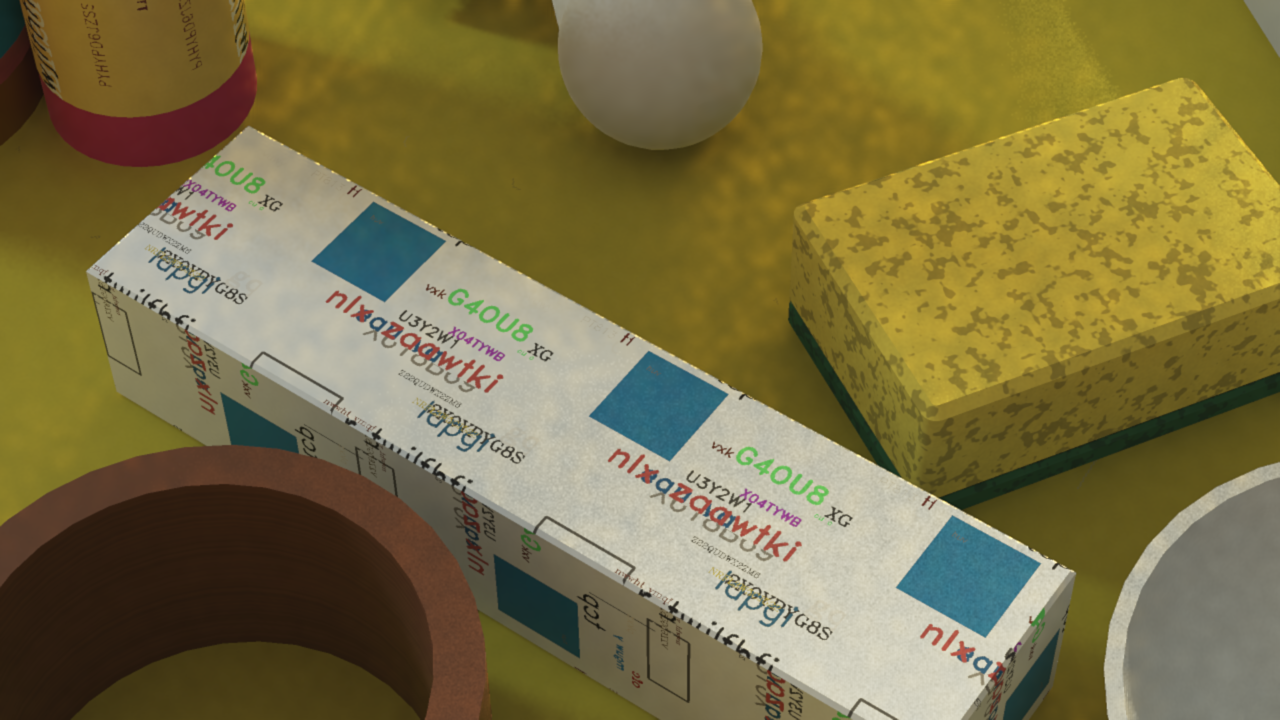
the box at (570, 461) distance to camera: 0.465 m.
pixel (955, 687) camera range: 0.435 m.
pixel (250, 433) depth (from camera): 0.499 m.
